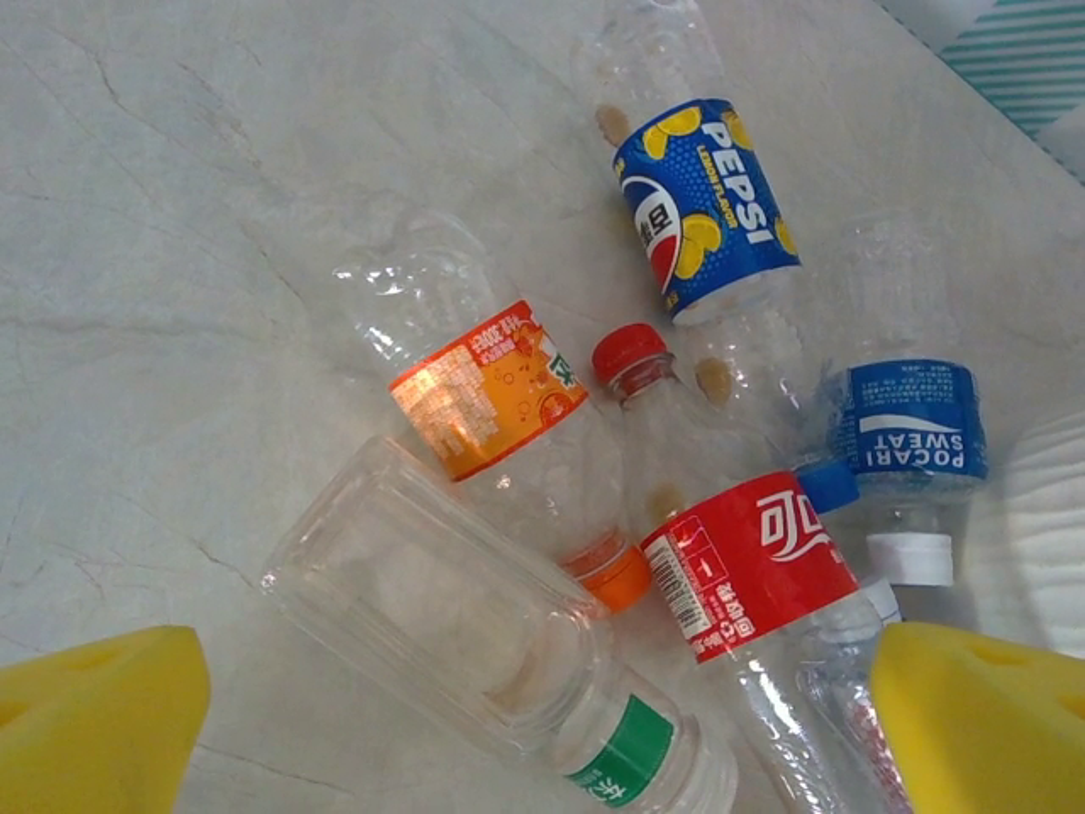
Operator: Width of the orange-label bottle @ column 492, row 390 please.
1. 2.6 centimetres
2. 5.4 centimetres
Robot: 2
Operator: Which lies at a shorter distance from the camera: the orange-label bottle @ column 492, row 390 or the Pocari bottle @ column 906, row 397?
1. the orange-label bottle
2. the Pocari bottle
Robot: 1
